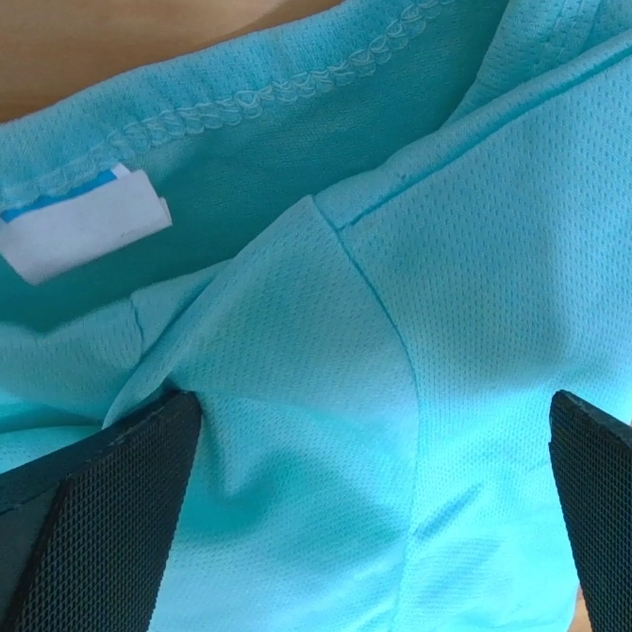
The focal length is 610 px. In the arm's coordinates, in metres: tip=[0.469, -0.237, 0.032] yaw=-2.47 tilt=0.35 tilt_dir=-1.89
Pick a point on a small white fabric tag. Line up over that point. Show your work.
Small white fabric tag: at (78, 224)
Going straight down, the gripper lands at: (372, 398)
Offset right in the image: about -0.053 m
Offset up in the image: about 0.052 m
Image right, in the arm's axes = (cos(yaw), sin(yaw)) = (cos(-2.47), sin(-2.47)) = (-0.783, -0.622)
Image up, in the arm's axes = (-sin(yaw), cos(yaw)) = (0.622, -0.783)
Move = offset right * image right + offset up * image up = -0.053 * (-0.783, -0.622) + 0.052 * (0.622, -0.783) = (0.074, -0.008) m
New position = tip + move = (0.469, -0.237) + (0.074, -0.008) = (0.543, -0.245) m
Length of the move = sqrt(0.074^2 + (-0.008)^2) = 0.074 m
Already lined up (within 0.02 m)? 0.074 >= 0.02, so no
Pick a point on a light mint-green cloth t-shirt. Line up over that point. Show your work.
Light mint-green cloth t-shirt: at (501, 217)
Going straight down, the gripper lands at: (372, 398)
Offset right in the image: about 0.027 m
Offset up in the image: about 0.046 m
Image right, in the arm's axes = (cos(yaw), sin(yaw)) = (cos(-2.47), sin(-2.47)) = (-0.783, -0.622)
Image up, in the arm's axes = (-sin(yaw), cos(yaw)) = (0.622, -0.783)
Move = offset right * image right + offset up * image up = 0.027 * (-0.783, -0.622) + 0.046 * (0.622, -0.783) = (0.007, -0.053) m
New position = tip + move = (0.469, -0.237) + (0.007, -0.053) = (0.476, -0.290) m
Length of the move = sqrt(0.007^2 + (-0.053)^2) = 0.053 m
Already lined up (within 0.02 m)? 0.053 >= 0.02, so no
